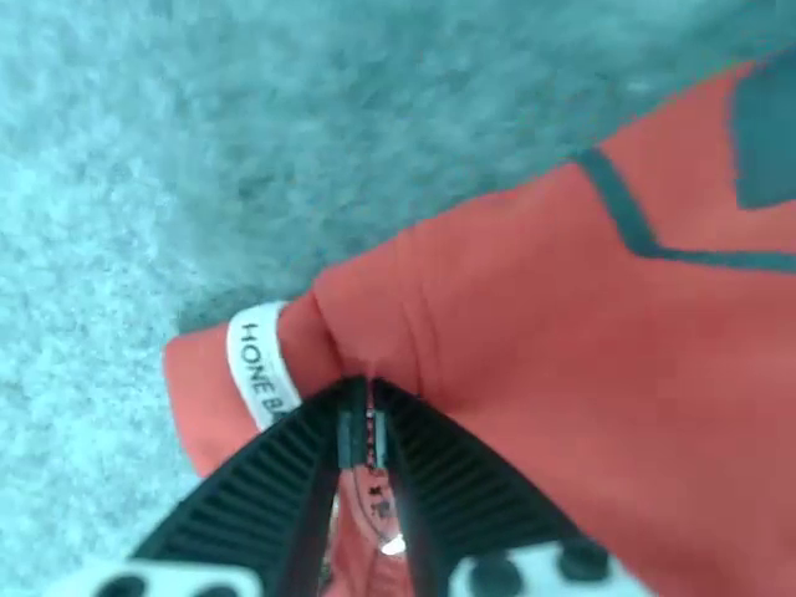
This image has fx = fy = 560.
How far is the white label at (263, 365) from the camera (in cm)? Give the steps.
Physical size ~ 1.1 cm
Edge pixels: (230, 371), (283, 363)
Size in the image = sqrt((283 - 230)**2 + (371 - 363)**2) = 54 px
Distance = focal length * physical size / size in the image = 560 * 1.1 / 54 = 11.4 cm
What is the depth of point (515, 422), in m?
0.115
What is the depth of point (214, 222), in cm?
11.0
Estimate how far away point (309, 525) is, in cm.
9.4
